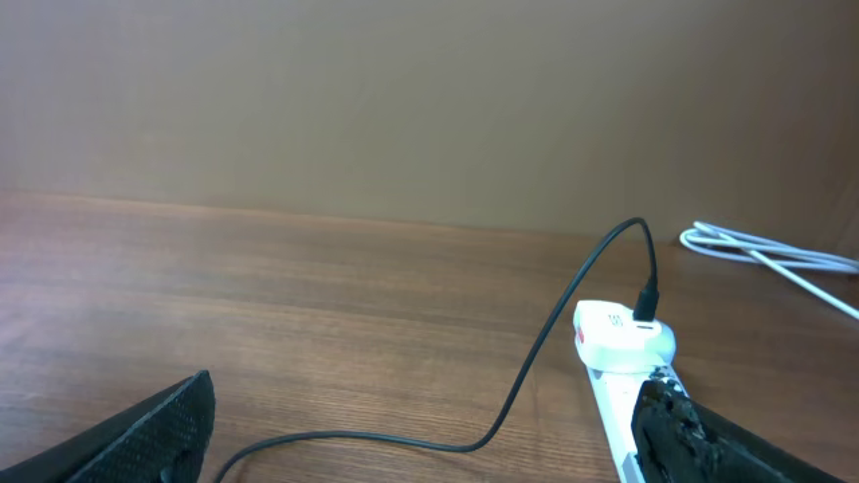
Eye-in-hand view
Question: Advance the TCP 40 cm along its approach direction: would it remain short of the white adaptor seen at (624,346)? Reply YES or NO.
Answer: NO

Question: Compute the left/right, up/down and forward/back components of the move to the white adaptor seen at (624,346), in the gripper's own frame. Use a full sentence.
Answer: Move the gripper 14.8 cm to the right, 13.6 cm down and 19.1 cm forward.

